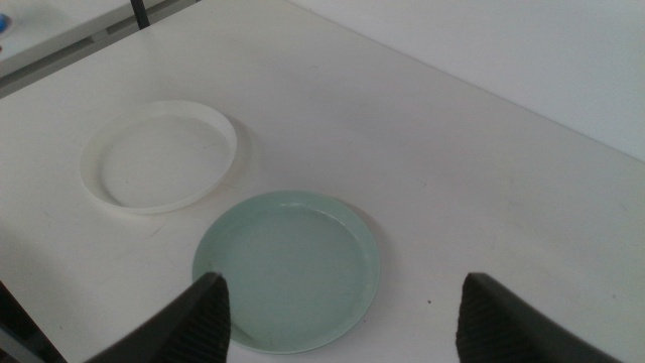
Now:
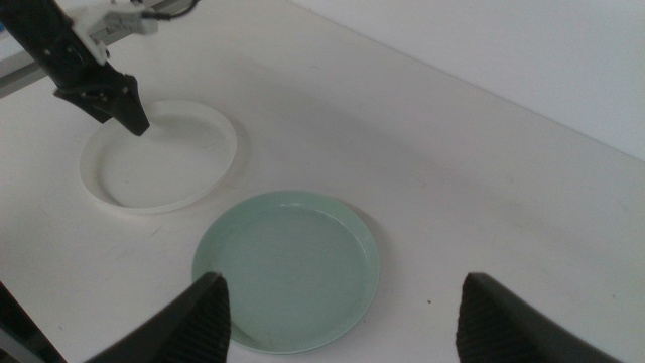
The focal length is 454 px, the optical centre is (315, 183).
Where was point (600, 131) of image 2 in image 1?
[599, 131]
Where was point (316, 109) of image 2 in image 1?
[316, 109]
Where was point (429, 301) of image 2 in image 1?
[429, 302]
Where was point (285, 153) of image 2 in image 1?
[285, 153]
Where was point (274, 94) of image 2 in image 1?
[274, 94]
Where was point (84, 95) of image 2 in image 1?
moved
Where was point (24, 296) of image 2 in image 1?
[24, 297]
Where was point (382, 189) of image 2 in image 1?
[382, 189]
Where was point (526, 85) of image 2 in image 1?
[526, 85]
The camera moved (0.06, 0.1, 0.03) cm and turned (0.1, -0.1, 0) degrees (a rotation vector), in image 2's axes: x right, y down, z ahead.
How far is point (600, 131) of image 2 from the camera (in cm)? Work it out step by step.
In image 1: (599, 131)
Lens distortion: small
Corrected for the turn = (599, 131) rotated by (-0.1, 0.1, 0) degrees = (600, 132)
Disparity in y = 132 - 131 = 1 px, too small to triangulate
Estimated depth ≈ 59.4 cm
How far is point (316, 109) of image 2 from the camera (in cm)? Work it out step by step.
In image 1: (316, 109)
Lens distortion: small
Corrected for the turn = (316, 109) rotated by (-0.1, 0.1, 0) degrees = (317, 110)
Disparity in x = 317 - 316 = 1 px, too small to triangulate
Estimated depth ≈ 63.5 cm
